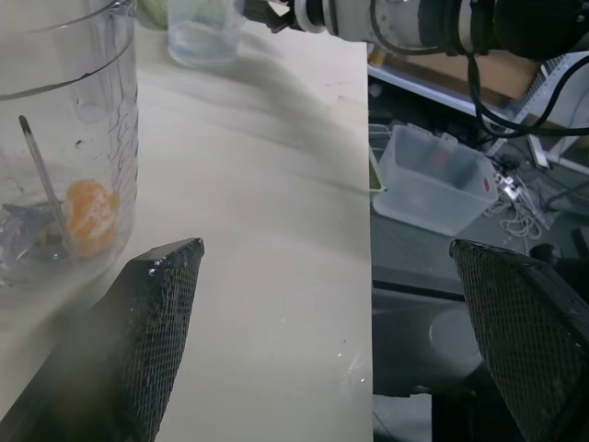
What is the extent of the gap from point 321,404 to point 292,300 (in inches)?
2.88

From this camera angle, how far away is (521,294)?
7.0cm

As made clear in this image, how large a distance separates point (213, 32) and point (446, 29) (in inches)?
11.28

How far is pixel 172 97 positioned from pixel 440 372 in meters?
0.395

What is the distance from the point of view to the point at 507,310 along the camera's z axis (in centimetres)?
7.5

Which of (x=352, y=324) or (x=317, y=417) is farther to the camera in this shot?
(x=352, y=324)

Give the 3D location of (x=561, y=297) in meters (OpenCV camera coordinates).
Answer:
(0.049, 0.014, 0.065)

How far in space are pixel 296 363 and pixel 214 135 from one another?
233mm

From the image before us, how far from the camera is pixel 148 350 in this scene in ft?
0.208

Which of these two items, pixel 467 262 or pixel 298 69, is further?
pixel 298 69

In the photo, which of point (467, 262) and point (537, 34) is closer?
point (467, 262)

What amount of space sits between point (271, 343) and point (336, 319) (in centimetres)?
5.4

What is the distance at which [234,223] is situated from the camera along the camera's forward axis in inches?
11.80

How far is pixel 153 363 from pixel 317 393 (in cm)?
19.0

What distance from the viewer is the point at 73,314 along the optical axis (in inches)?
8.94

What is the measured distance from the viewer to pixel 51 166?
0.143 m

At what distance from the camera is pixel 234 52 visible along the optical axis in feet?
1.510

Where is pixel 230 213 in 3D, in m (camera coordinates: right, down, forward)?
(-0.053, -0.007, 0.306)

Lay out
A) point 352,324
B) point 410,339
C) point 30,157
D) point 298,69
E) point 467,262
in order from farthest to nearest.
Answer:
1. point 298,69
2. point 410,339
3. point 352,324
4. point 30,157
5. point 467,262

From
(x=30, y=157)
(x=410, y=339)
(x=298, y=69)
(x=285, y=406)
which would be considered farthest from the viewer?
(x=298, y=69)

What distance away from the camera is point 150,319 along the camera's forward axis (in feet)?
0.210

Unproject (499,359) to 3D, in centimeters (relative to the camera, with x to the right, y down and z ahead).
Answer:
(4.5, 3.0, 7.8)

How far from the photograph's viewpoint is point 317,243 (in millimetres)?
309
